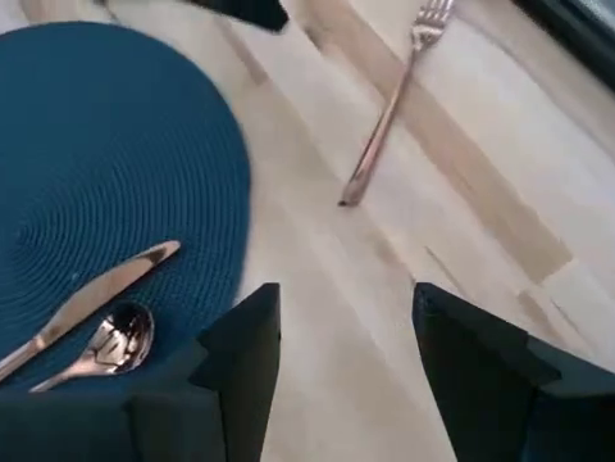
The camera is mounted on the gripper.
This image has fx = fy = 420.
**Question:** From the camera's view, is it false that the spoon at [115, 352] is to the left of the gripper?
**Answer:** No

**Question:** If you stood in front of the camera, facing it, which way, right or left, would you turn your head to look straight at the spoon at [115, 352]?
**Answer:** Right

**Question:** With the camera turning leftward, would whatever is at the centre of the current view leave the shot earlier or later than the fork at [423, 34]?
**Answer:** Later

